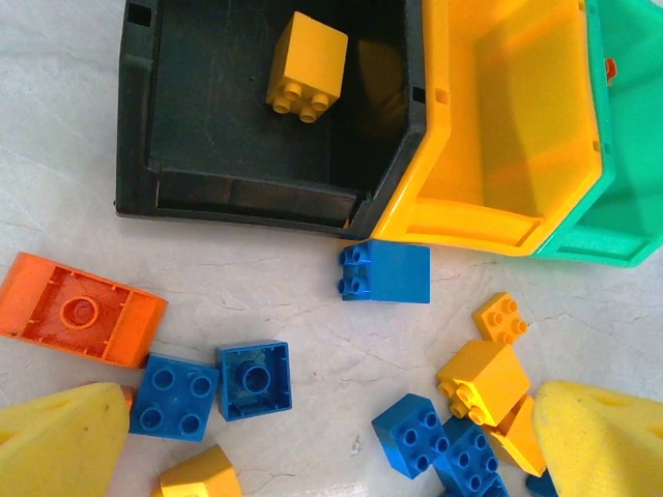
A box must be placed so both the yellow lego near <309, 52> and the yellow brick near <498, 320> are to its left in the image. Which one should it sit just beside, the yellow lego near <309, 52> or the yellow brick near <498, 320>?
The yellow brick
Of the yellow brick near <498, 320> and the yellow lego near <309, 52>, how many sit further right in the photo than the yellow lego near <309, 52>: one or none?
One
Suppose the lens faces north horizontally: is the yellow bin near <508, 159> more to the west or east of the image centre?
East
